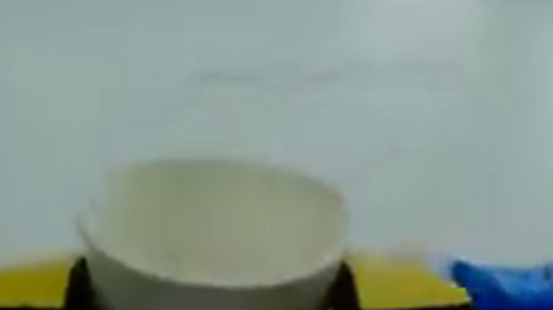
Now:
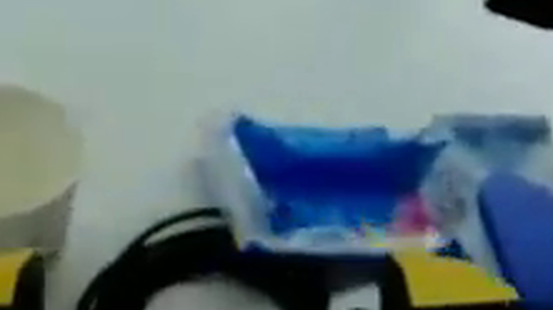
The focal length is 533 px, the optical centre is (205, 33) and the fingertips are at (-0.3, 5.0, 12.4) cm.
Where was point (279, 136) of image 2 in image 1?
[497, 283]
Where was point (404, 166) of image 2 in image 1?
out of view
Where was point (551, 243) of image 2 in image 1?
out of view
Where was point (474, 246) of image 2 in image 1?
out of view
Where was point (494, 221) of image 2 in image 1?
out of view
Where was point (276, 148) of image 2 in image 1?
[499, 299]
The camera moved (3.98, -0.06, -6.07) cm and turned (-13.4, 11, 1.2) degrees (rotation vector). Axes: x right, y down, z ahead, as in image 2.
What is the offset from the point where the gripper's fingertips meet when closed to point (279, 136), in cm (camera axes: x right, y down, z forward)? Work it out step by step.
Same point in image 1: (497, 283)
Lens distortion: too large to triangulate
Depth by eye ≈ 25.3 cm
Right of the camera = (x − centre x) × depth / focal length = (279 − 205) × 25.3 / 533 = 3.5 cm
Down from the camera = (y − centre y) × depth / focal length = (136 − 33) × 25.3 / 533 = 4.9 cm
Offset = (right, down, depth) − fingertips = (3.5, 4.9, 25.3) − (-0.3, 5.0, 12.4) = (3.8, -0.1, 12.9) cm
Is that point where the fingertips would close? no
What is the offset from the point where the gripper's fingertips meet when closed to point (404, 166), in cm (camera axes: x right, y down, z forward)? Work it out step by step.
Same point in image 1: out of view, so can't triangulate
Depth by eye ≈ 27.6 cm
Right of the camera ≈ 11.1 cm
Down from the camera ≈ 7.4 cm
Offset = (right, down, depth) − fingertips = (11.1, 7.4, 27.6) − (-0.3, 5.0, 12.4) = (11.4, 2.4, 15.2) cm
Is that point where the fingertips would close? no
